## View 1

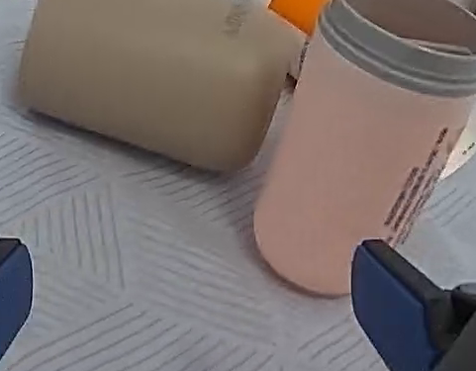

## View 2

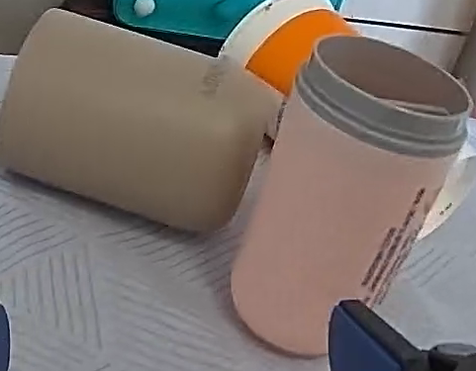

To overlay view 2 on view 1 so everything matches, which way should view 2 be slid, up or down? up
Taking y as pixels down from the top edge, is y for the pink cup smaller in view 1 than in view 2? yes
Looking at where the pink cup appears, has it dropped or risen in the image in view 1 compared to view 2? risen
